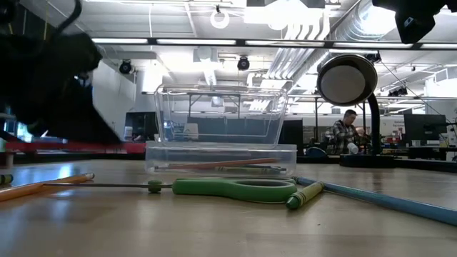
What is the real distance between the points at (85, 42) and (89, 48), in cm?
0.8
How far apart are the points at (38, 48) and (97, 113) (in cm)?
8.1
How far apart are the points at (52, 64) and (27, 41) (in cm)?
8.9
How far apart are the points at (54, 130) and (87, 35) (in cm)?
11.6
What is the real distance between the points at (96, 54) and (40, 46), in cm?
5.1
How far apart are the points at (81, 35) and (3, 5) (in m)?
0.073
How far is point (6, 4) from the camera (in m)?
0.236
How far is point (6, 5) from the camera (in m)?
0.237
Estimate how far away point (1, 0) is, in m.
0.231
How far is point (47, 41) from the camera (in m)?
0.243
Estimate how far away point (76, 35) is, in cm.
26.0
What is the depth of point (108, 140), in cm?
26.4
